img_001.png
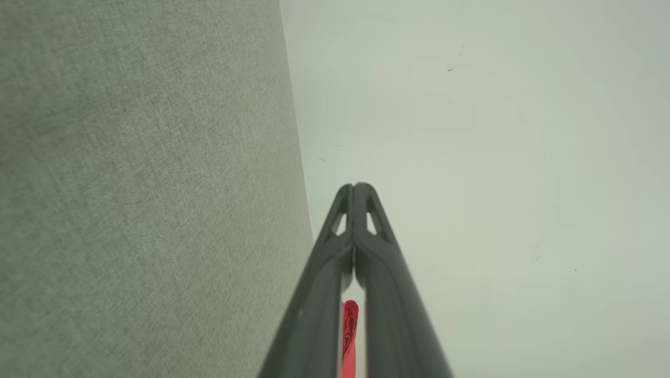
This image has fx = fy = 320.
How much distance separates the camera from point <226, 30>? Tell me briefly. Looks like 10.3 inches.
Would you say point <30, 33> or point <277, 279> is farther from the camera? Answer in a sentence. Point <277, 279> is more distant.
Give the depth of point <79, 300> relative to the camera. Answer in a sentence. The depth is 5.6 inches.
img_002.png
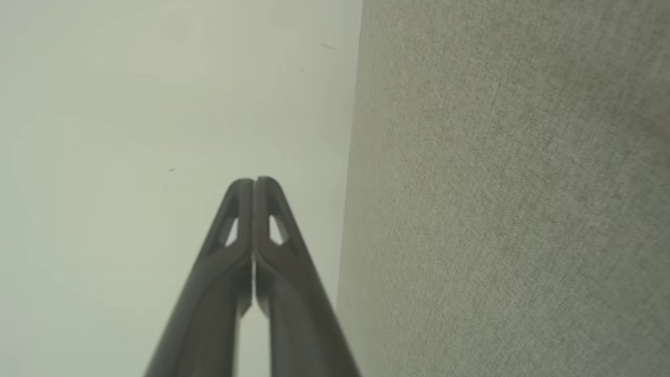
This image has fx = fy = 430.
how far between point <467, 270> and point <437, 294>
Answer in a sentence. It's about 1.6 inches.
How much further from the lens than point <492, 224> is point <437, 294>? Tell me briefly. About 2.3 inches further away.
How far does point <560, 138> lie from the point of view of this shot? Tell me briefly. 6.9 inches from the camera.
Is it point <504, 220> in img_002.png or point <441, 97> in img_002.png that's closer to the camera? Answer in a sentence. Point <504, 220> in img_002.png is in front.
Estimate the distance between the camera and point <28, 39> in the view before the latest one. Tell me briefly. Roughly 4.7 inches.
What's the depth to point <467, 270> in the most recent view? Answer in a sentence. I'd estimate 9.4 inches.
